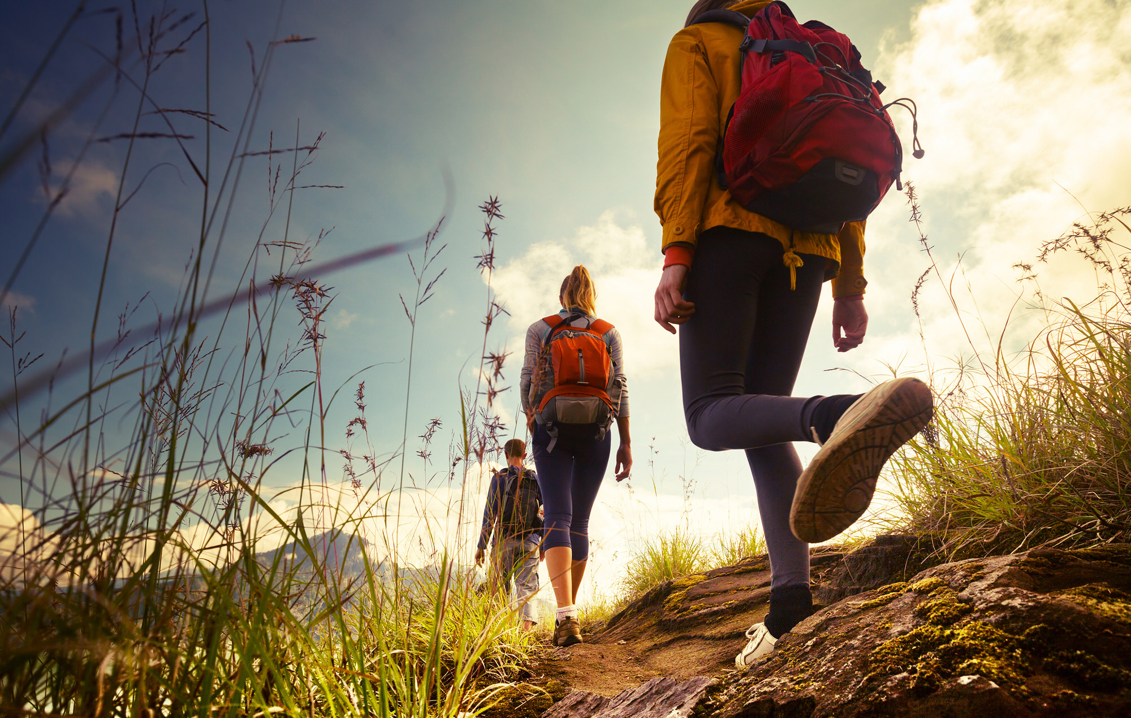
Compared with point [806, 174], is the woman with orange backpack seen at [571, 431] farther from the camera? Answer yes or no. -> yes
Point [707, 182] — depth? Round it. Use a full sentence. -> Point [707, 182] lies at roughly 151 cm from the camera.
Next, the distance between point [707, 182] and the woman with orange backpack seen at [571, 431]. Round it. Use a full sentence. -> The 3D distance between point [707, 182] and the woman with orange backpack seen at [571, 431] comes to 122 cm.
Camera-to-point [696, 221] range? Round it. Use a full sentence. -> From where the picture was taken, point [696, 221] is about 148 cm away.
